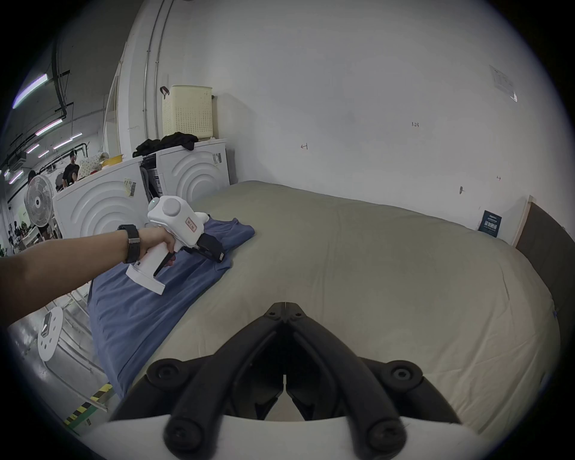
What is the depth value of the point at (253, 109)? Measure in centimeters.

about 101.1 cm

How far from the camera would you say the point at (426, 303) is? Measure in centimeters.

about 27.7 cm

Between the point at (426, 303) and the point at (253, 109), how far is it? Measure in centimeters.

about 139.1 cm

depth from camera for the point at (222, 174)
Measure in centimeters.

about 118.0 cm

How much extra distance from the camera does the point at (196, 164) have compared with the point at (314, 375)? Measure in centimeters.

about 89.0 cm

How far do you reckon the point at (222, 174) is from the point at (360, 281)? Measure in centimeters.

about 117.9 cm

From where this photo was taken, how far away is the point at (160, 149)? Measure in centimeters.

about 77.4 cm

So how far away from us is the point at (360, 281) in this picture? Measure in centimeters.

about 36.4 cm

